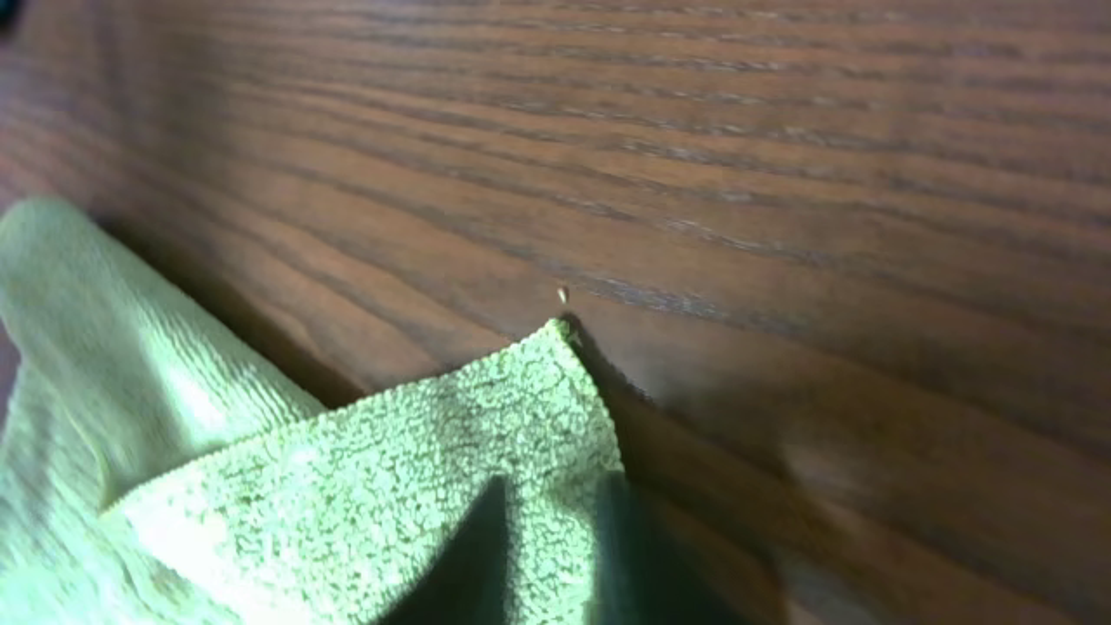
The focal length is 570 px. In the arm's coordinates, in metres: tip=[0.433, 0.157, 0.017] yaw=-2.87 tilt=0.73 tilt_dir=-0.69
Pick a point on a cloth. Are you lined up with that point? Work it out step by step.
Cloth: pixel (214, 502)
Spot straight below the gripper: (609, 492)
Gap right in the picture ≈ -0.117 m
Gap up in the picture ≈ -0.011 m
Picture right, in the arm's axes = (cos(yaw), sin(yaw)) = (cos(-2.87), sin(-2.87)) = (-0.963, -0.268)
Picture up, in the arm's axes = (-sin(yaw), cos(yaw)) = (0.268, -0.963)
Move = gap right × picture right + gap up × picture up = -0.117 × (-0.963, -0.268) + (-0.011) × (0.268, -0.963) = (0.110, 0.042) m
Goal = tip + move = (0.433, 0.157) + (0.110, 0.042) = (0.543, 0.199) m
Length of the move = √(0.110² + 0.042²) = 0.118 m
Lined up (within 0.02 m)? 0.118 ≥ 0.02, so no
